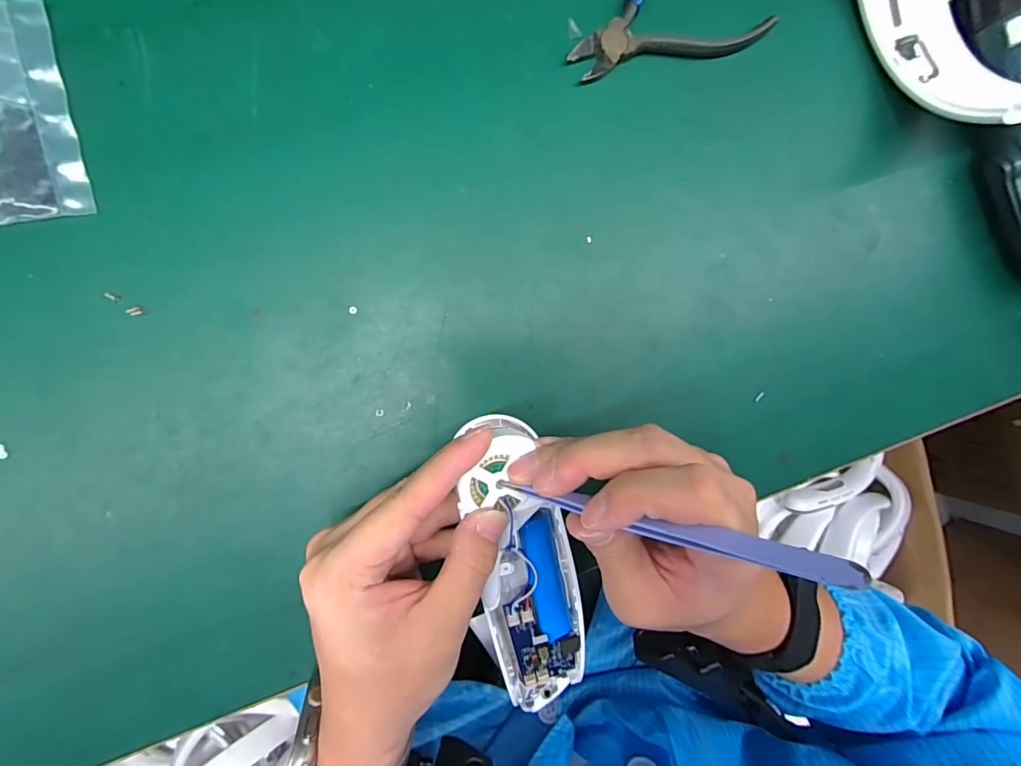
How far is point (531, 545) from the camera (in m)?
0.230
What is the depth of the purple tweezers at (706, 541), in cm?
17.0
